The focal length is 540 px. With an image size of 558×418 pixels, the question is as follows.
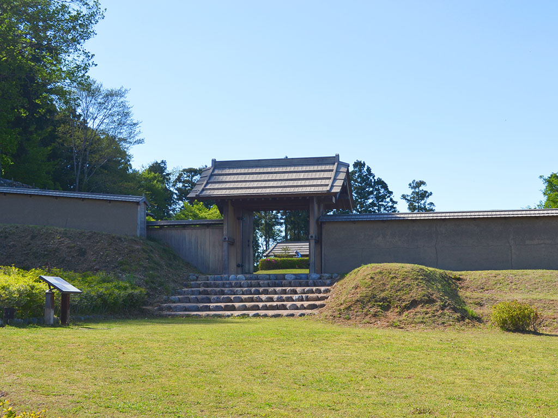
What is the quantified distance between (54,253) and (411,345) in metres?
13.7

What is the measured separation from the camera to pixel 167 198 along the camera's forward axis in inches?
2253

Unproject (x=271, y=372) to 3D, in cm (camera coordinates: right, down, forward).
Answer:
(-9, 211, 698)

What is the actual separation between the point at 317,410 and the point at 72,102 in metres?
36.2

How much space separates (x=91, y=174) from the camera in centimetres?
4128

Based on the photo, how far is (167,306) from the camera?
1569 centimetres

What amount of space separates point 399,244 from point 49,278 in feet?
41.9

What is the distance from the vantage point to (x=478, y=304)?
45.4 feet

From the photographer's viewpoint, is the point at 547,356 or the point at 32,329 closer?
the point at 547,356

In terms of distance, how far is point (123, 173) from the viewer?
44031mm

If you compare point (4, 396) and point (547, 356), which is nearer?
point (4, 396)

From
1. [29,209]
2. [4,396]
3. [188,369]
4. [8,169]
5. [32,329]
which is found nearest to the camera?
[4,396]

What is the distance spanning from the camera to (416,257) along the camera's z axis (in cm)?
2006

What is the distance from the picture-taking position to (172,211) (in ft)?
189

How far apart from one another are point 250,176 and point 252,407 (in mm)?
16121

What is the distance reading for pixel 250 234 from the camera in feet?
75.4

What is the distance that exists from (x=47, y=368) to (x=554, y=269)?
17.4 m

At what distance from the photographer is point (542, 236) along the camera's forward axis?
19.2 m

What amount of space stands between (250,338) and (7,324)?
4.97 m

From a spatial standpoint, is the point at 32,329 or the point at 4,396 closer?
the point at 4,396

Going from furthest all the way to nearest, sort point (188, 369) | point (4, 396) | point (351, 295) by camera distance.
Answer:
point (351, 295) → point (188, 369) → point (4, 396)

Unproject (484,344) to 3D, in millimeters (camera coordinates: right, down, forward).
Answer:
(3634, 2402, 9586)

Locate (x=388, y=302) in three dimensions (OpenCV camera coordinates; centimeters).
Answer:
(278, 238, 1380)
